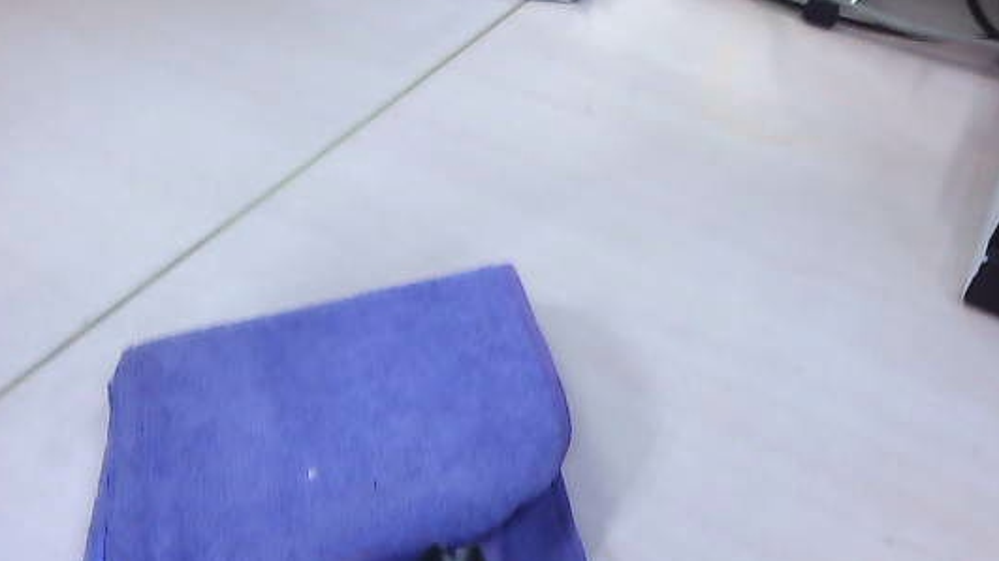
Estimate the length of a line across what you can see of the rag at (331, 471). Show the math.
Physical size: about 15.5 cm
Opposite edges: (102, 471), (561, 471)
Apparent size = 561 - 102 = 459 px
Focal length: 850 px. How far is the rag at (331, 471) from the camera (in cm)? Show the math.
Distance = focal length * physical size / apparent size = 850 * 15.5 / 459 = 28.7 cm
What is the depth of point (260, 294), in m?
0.39
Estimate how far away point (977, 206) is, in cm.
46.4
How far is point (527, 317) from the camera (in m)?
0.34
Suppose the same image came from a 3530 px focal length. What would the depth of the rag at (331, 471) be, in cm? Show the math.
Distance = focal length * physical size / apparent size = 3530 * 15.5 / 459 = 119.2 cm
